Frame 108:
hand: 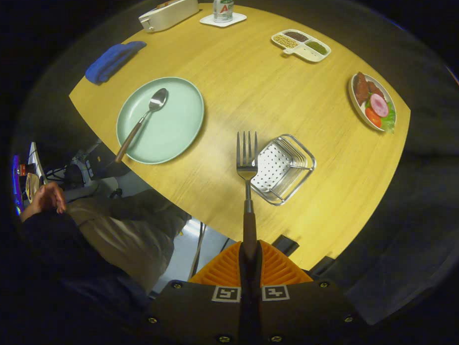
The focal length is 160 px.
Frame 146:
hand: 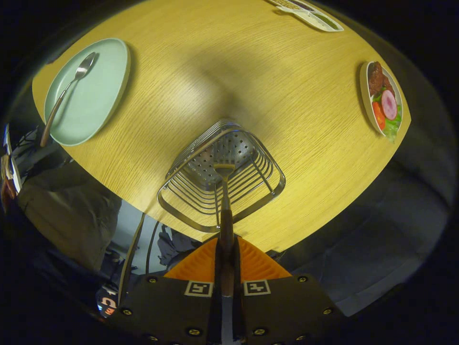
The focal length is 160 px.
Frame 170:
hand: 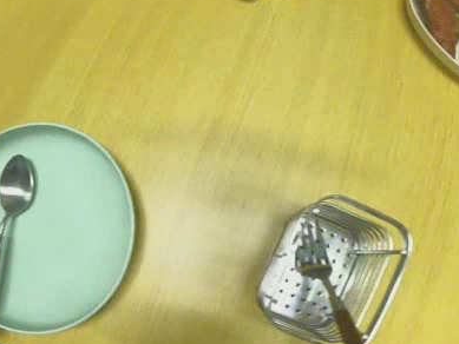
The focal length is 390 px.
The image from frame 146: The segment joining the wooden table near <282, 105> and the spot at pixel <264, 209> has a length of 201 mm.
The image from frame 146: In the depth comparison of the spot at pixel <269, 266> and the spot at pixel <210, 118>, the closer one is the spot at pixel <269, 266>.
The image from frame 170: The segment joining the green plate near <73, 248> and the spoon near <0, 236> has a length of 73 mm.
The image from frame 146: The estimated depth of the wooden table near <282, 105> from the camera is 190 mm.
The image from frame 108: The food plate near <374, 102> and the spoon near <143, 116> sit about 593 mm from each other.
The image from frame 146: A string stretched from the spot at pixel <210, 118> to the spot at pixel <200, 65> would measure 87 mm.
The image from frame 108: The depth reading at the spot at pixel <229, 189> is 318 mm.
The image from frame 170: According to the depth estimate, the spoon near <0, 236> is 307 mm from the camera.
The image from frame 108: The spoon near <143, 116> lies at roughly 309 mm from the camera.
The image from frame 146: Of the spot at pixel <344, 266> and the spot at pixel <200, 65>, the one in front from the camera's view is the spot at pixel <200, 65>.
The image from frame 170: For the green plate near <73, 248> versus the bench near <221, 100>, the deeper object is the bench.
